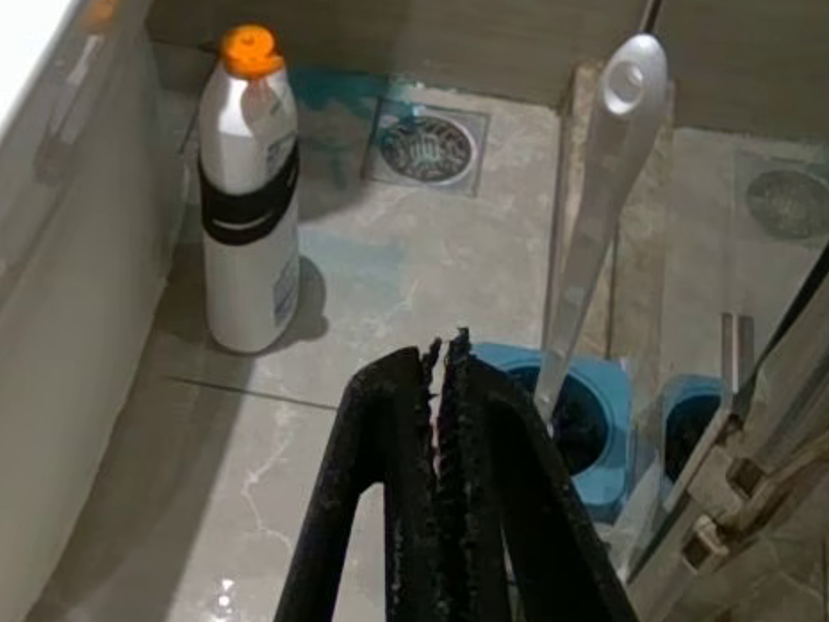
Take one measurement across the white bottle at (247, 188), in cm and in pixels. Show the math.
Actual span ~ 6.1 cm
Endpoints: (202, 190), (295, 187)
Span in pixels = sqrt((295 - 202)**2 + (190 - 187)**2) = 93 px
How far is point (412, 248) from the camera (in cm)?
93.8
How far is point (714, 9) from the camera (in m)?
0.880
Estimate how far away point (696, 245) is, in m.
0.902
